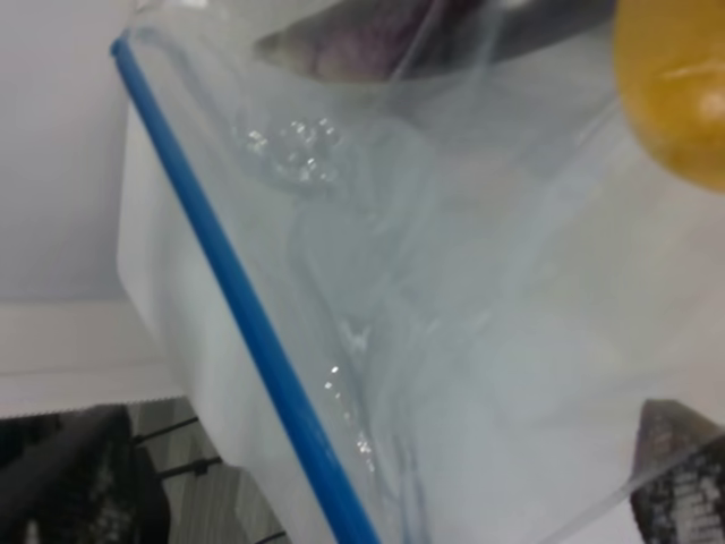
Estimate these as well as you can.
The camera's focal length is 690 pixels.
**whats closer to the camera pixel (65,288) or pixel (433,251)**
pixel (433,251)

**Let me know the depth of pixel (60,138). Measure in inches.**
30.4

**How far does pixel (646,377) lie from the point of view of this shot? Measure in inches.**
9.3

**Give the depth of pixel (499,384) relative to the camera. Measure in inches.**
11.0

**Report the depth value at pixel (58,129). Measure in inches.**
30.2

